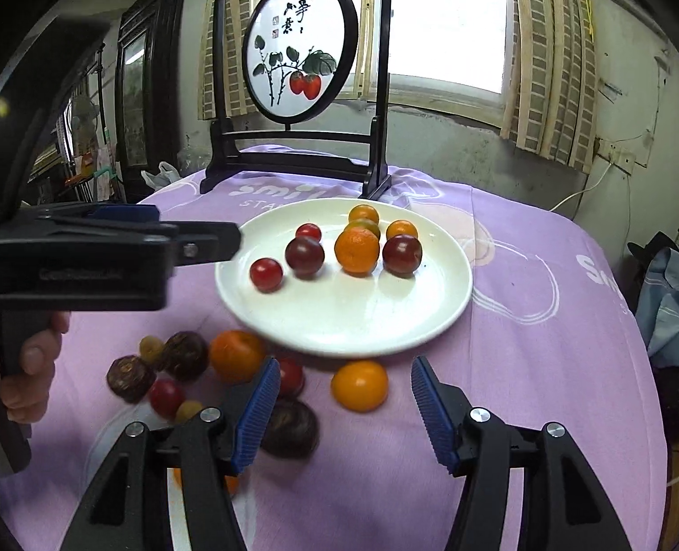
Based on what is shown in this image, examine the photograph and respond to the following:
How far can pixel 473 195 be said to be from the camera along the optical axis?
44.7 centimetres

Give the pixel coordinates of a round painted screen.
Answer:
(298, 56)

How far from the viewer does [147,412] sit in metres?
0.159

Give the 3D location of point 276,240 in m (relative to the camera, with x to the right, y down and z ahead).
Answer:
(-0.077, -0.043, 0.329)

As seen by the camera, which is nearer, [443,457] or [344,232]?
[443,457]

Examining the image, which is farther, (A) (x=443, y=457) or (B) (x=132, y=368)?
(B) (x=132, y=368)

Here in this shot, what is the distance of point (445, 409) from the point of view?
7.7 cm

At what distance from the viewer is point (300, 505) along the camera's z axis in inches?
4.78

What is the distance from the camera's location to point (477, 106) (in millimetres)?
755

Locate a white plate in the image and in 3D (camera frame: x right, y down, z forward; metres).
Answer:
(345, 318), at (0.005, 0.038, 0.239)

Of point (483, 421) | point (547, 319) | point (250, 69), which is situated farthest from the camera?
point (250, 69)

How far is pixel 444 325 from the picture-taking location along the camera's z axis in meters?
0.193

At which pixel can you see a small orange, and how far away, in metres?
(359, 386), 0.166 metres

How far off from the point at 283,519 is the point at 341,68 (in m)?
0.478

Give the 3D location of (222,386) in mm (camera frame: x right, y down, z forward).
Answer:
(-91, 84, 185)

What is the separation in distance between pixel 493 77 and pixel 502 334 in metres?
1.040

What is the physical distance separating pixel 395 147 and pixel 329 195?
690 millimetres

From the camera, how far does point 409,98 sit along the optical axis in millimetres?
846

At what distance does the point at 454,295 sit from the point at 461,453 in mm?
195

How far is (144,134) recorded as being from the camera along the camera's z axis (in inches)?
44.49
